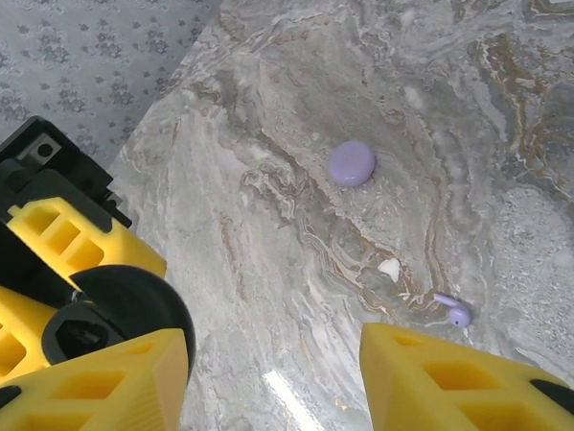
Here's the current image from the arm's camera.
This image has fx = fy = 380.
**Question:** Would pulling the round lilac disc at (352,161) toward the lilac earbud at (454,311) mean dragging it to the right in the image?
**Answer:** Yes.

**Question:** Putting the lilac earbud at (454,311) and the round lilac disc at (352,161) in a lunchbox without changing their sideways order in the image, on which side does the lilac earbud at (454,311) end up: right or left?
**Answer:** Right.

**Question:** To drag a selection box from the center of the lilac earbud at (454,311) to the center of the round lilac disc at (352,161) in top-origin pixel coordinates, would the y displacement be positive or negative?
**Answer:** Negative.

